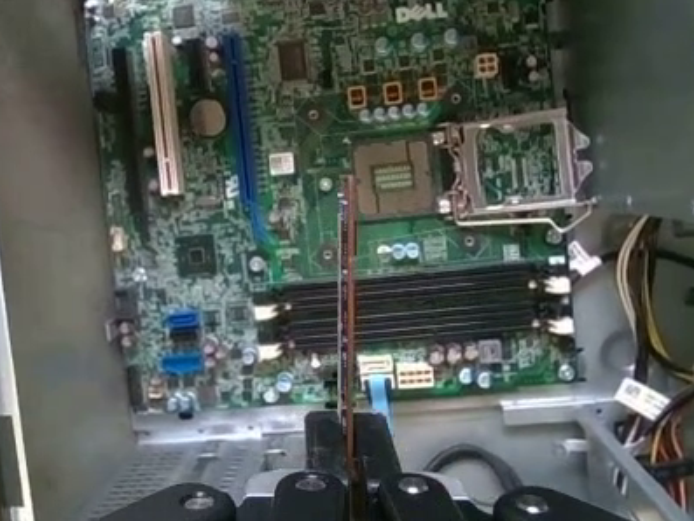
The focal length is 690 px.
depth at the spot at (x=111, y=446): 14.2 in
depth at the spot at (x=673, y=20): 9.3 in
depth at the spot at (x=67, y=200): 13.1 in
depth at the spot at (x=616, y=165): 12.1 in
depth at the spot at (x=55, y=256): 12.5 in
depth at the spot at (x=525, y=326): 14.6 in
